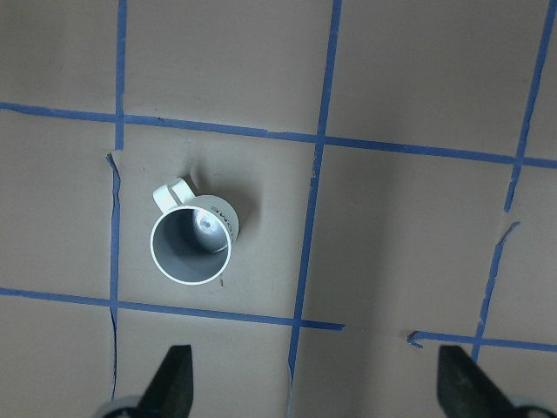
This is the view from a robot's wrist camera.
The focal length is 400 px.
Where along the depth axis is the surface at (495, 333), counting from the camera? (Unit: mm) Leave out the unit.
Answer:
530
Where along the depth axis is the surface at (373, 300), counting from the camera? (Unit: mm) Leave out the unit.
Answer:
522
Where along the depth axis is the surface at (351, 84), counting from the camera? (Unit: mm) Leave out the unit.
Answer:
470
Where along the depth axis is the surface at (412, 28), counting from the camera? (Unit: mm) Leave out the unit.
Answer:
457
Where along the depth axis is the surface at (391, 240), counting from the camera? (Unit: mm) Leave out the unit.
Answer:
507
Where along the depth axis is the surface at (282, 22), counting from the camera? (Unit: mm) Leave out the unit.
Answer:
457
